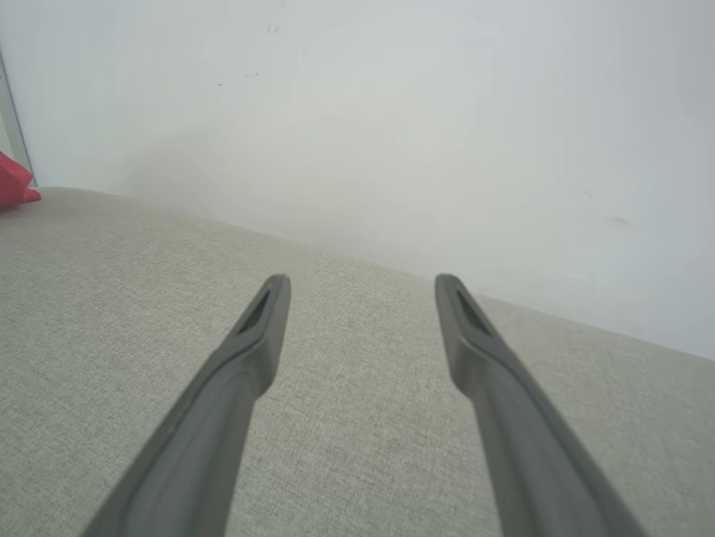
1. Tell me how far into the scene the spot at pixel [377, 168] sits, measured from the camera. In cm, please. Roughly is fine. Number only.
58
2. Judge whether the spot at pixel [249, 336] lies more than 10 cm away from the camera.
no
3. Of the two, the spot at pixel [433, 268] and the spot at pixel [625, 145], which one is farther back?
spot at pixel [433, 268]
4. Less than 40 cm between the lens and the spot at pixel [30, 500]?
yes
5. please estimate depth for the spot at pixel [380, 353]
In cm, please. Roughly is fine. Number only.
29
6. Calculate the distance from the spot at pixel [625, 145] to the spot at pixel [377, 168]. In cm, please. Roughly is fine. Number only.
34
